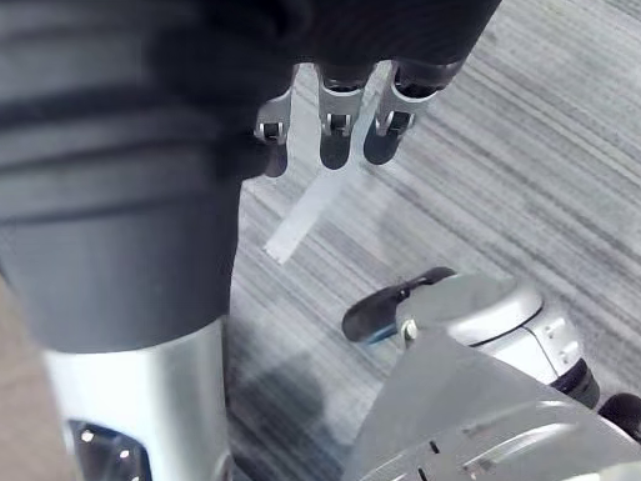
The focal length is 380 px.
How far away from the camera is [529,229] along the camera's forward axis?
57.5 centimetres

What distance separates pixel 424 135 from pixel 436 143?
0.022 metres

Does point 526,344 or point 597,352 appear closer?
point 526,344

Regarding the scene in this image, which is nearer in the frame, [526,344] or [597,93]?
[526,344]

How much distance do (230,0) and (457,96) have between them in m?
0.617

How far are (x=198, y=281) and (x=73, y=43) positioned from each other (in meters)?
0.035

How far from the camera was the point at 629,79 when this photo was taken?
1.857 ft

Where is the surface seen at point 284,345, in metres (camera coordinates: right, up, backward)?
(-0.060, -0.174, -0.623)

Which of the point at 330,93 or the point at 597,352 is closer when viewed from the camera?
the point at 330,93

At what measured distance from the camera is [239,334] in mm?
637

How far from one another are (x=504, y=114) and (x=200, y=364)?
63.4cm

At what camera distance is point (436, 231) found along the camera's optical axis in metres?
0.593

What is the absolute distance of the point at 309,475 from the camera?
60.7 cm

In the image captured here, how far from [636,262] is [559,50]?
1.041 ft

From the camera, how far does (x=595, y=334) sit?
1.827 ft

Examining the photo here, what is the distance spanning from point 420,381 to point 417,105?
0.417ft

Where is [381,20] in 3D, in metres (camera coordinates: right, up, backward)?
(0.012, 0.044, -0.078)

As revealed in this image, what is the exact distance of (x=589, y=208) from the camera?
1.855 ft

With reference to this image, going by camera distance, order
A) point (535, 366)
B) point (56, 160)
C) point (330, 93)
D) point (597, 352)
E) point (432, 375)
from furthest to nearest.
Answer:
point (597, 352) → point (535, 366) → point (432, 375) → point (330, 93) → point (56, 160)

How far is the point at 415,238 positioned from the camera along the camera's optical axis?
1.958 ft

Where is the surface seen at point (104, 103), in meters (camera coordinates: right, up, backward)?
(-0.026, 0.017, -0.044)

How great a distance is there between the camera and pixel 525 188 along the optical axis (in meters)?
0.578

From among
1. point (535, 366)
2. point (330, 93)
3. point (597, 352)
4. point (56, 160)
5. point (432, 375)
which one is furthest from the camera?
point (597, 352)
